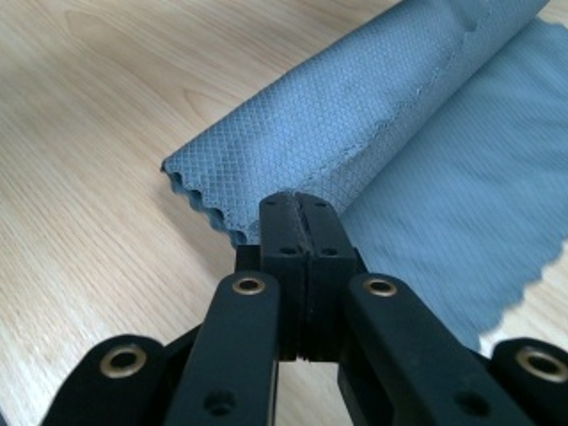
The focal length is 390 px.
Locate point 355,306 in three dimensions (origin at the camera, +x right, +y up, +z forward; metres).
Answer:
(0.013, -0.017, 0.070)

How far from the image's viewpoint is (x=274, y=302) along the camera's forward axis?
0.221ft

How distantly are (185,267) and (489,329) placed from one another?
0.109 metres

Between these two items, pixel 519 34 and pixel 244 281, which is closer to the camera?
pixel 244 281

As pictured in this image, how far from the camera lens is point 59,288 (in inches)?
5.52

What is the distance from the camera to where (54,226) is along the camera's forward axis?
0.511 ft

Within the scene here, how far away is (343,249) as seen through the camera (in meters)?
0.081

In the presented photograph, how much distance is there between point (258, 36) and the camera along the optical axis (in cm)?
23.5

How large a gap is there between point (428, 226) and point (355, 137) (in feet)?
0.161

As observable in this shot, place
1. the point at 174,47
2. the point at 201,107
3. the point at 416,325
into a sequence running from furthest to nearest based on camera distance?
the point at 174,47 → the point at 201,107 → the point at 416,325

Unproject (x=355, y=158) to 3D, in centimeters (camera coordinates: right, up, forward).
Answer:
(2.6, 2.0, 14.1)

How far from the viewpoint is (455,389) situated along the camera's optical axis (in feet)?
0.164

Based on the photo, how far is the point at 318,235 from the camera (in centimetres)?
8.6

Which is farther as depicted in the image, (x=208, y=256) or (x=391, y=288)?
(x=208, y=256)

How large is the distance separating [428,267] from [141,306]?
4.22 inches

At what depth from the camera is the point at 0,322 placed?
0.132 meters

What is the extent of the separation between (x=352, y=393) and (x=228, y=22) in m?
0.237

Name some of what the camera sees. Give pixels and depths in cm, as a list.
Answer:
- cloth (460, 178): 17.2 cm
